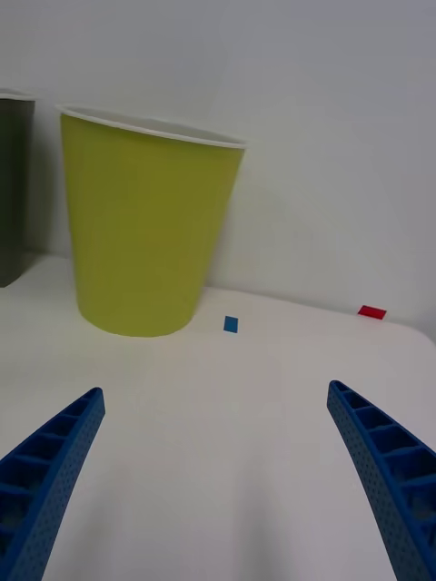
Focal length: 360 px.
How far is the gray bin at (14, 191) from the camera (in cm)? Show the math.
Real size ~ 22.9 cm
Opposite edges: (17, 95), (17, 278)
Size in the image = 278 - 95 = 183 px
Depth = focal length * real size / size in the image = 360 * 22.9 / 183 = 45.0 cm
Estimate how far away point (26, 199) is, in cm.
45.2
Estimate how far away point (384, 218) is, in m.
0.52
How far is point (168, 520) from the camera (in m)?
0.25
